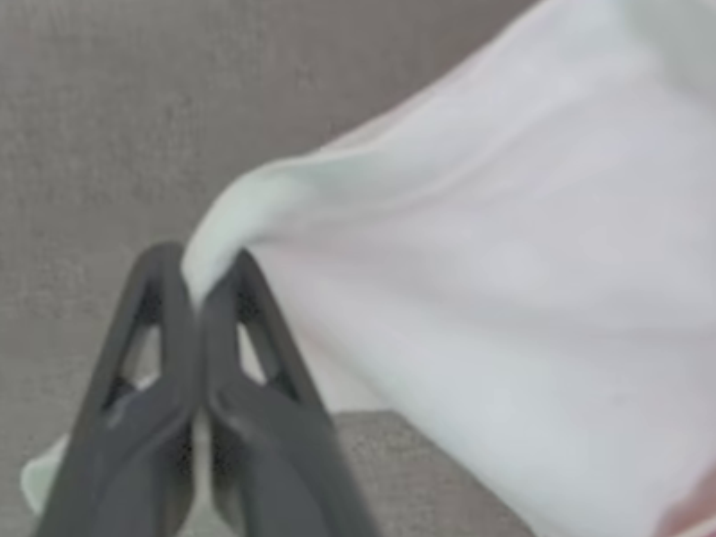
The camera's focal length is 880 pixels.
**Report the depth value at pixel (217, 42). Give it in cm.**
Looks like 25.9 centimeters.

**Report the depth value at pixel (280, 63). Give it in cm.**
Looks like 26.1 centimeters.

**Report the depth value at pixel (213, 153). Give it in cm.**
Looks like 25.3 centimeters.

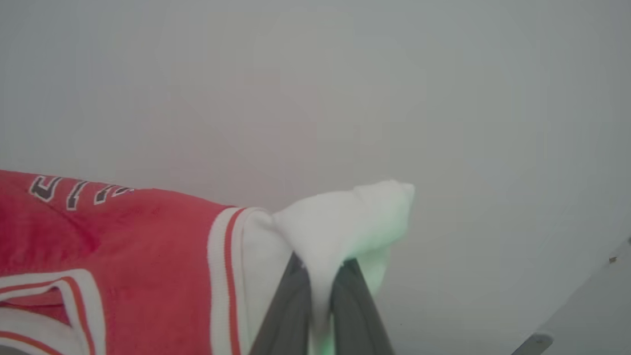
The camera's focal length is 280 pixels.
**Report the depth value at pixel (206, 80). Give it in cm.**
Looks like 33.7 centimeters.

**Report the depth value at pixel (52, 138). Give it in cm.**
Looks like 37.5 centimeters.

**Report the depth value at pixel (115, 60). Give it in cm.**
Looks like 31.2 centimeters.

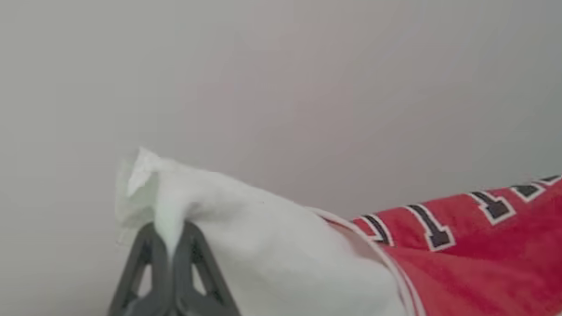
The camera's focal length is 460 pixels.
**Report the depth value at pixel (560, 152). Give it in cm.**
Looks like 50.9 centimeters.

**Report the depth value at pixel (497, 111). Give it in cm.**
Looks like 46.2 centimeters.

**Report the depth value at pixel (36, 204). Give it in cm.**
Looks like 33.9 centimeters.

